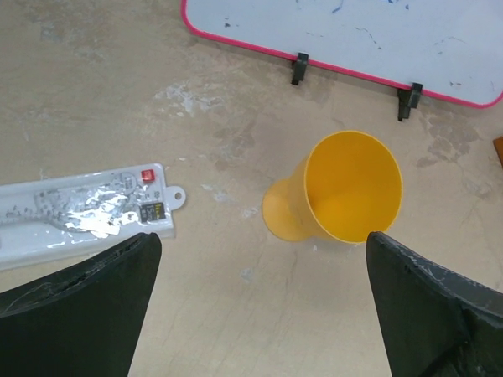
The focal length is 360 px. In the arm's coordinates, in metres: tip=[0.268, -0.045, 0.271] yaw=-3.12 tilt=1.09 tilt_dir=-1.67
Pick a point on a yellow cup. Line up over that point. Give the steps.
Yellow cup: pixel (335, 203)
Going straight down, the gripper lands at: (215, 258)
Offset right in the picture ~ 0.110 m
Offset up in the picture ~ 0.053 m
Picture right, in the arm's axes = (cos(yaw), sin(yaw)) = (cos(-3.12), sin(-3.12)) = (-1.000, -0.022)
Picture up, in the arm's axes = (-sin(yaw), cos(yaw)) = (0.022, -1.000)
Move = offset right * picture right + offset up * picture up = 0.110 * (-1.000, -0.022) + 0.053 * (0.022, -1.000) = (-0.109, -0.055) m
Goal = tip + move = (0.268, -0.045) + (-0.109, -0.055) = (0.159, -0.100) m
Distance to move = sqrt((-0.109)**2 + (-0.055)**2) = 0.122 m
Lined up already (within 0.02 m)? 0.122 >= 0.02, so no
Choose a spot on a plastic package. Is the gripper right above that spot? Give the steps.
Plastic package: pixel (51, 219)
Going straight down, the gripper lands at: (215, 258)
Offset right in the picture ~ -0.164 m
Offset up in the picture ~ 0.034 m
Picture right, in the arm's axes = (cos(yaw), sin(yaw)) = (cos(-3.12), sin(-3.12)) = (-1.000, -0.022)
Picture up, in the arm's axes = (-sin(yaw), cos(yaw)) = (0.022, -1.000)
Move = offset right * picture right + offset up * picture up = -0.164 * (-1.000, -0.022) + 0.034 * (0.022, -1.000) = (0.165, -0.030) m
Goal = tip + move = (0.268, -0.045) + (0.165, -0.030) = (0.433, -0.075) m
Distance to move = sqrt(0.165**2 + (-0.030)**2) = 0.168 m
Lined up (within 0.02 m)? 0.168 >= 0.02, so no
